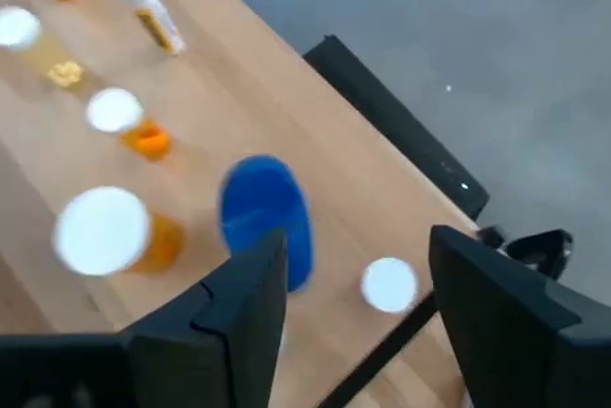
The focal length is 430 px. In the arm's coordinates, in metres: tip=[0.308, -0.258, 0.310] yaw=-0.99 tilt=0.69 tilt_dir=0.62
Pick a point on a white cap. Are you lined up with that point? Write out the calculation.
White cap: pixel (104, 234)
Where the gripper would land if it went straight down: (349, 287)
Offset right in the image ~ -0.123 m
Offset up in the image ~ 0.020 m
Image right, in the arm's axes = (cos(yaw), sin(yaw)) = (cos(-0.99), sin(-0.99)) = (0.549, -0.836)
Image up, in the arm's axes = (-sin(yaw), cos(yaw)) = (0.836, 0.549)
Move = offset right * image right + offset up * image up = -0.123 * (0.549, -0.836) + 0.020 * (0.836, 0.549) = (-0.051, 0.114) m
New position = tip + move = (0.308, -0.258) + (-0.051, 0.114) = (0.257, -0.144) m
Distance to move = sqrt((-0.051)**2 + 0.114**2) = 0.125 m
Lined up (within 0.02 m)? 0.125 >= 0.02, so no
